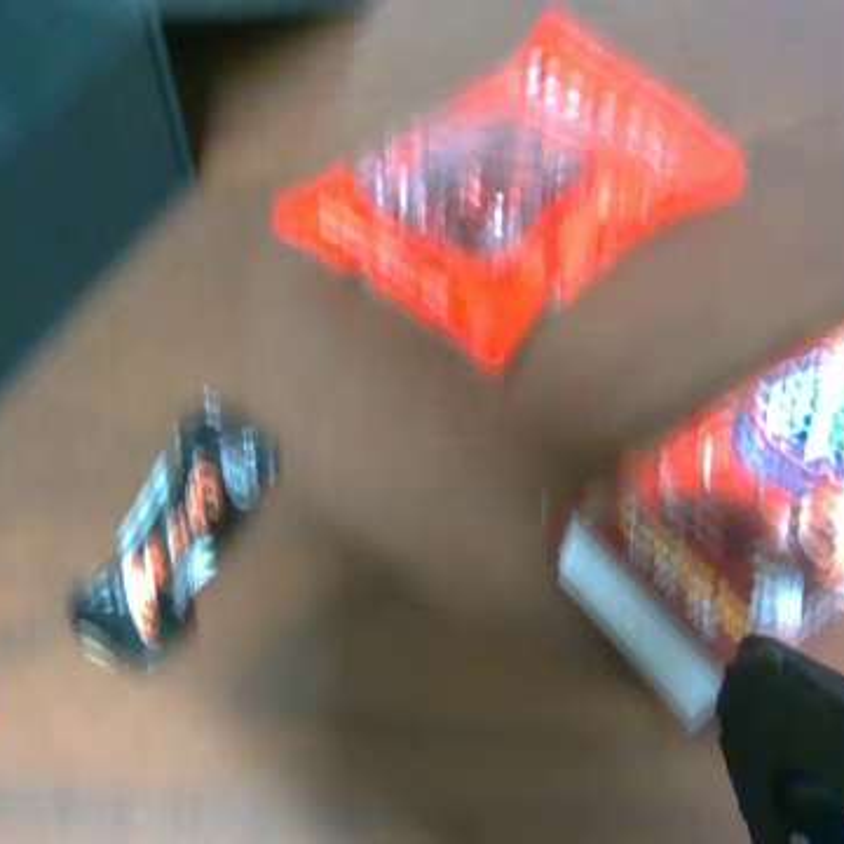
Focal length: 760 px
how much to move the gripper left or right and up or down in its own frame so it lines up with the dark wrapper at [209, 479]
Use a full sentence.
The in-plane displacement from the gripper axis to the dark wrapper at [209, 479] amounts to 4.2 cm to the left and 4.2 cm down.
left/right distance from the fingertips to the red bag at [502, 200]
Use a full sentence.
The horizontal offset in the image from the tool tip to the red bag at [502, 200] is 5.5 cm to the right.
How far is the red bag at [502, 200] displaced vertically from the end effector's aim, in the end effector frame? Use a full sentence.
In end-effector coordinates, the vertical delta from the gripper's pointing axis to the red bag at [502, 200] is 2.8 cm up.
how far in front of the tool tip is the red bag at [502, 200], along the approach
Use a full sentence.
Depth-wise, along the approach, the red bag at [502, 200] lies in front of the fingers by 21.3 cm.
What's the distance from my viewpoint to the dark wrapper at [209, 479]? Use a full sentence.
From where the picture was taken, the dark wrapper at [209, 479] is about 23.1 cm away.
